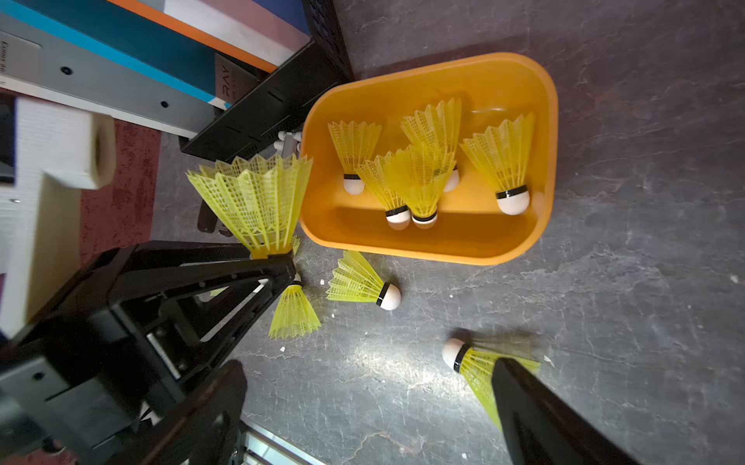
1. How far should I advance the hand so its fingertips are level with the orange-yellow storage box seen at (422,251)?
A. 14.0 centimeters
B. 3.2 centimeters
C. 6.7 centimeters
A
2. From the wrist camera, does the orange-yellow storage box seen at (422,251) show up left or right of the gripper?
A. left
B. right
B
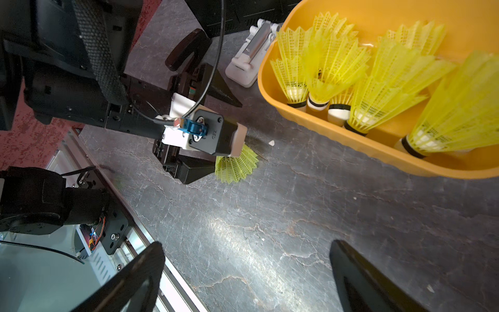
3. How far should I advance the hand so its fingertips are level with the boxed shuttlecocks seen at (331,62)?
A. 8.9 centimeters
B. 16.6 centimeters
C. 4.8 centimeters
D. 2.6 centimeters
B
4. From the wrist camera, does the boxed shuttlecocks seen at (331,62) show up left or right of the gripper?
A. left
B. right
B
